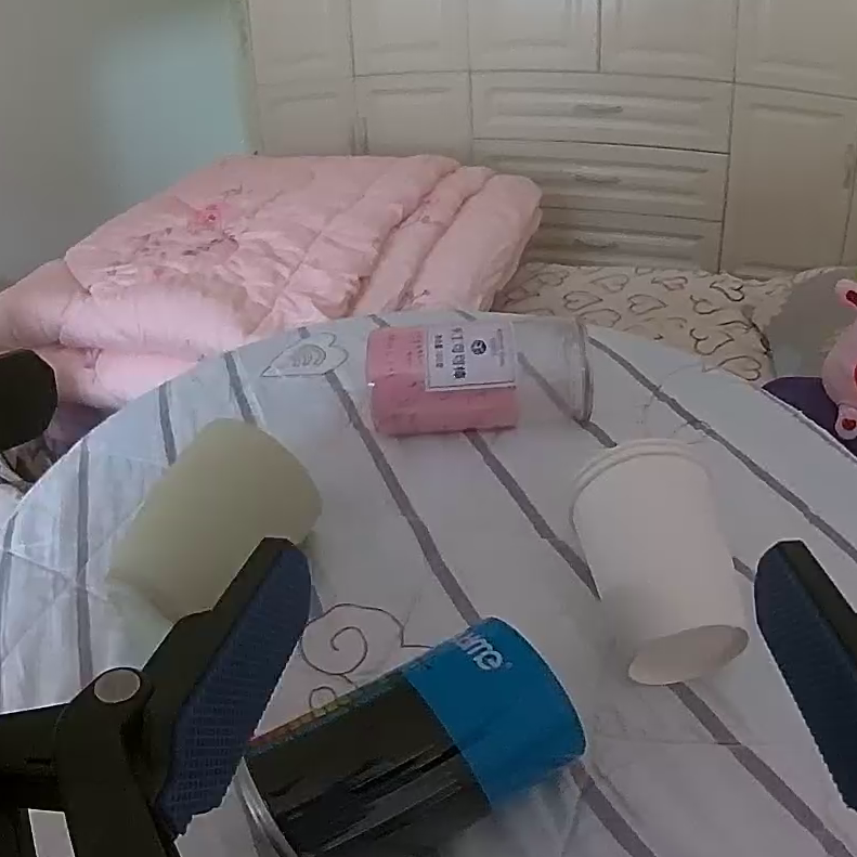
### Along the viewing direction, how far away is the round striped table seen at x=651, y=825? I need it in cm.
20.3 centimeters

### Calculate the distance from the round striped table to the white paper cup seen at x=661, y=560. I need it in cm.
10.6 centimeters

### Does the white paper cup measure less than 4.2 centimeters from side to side?
no

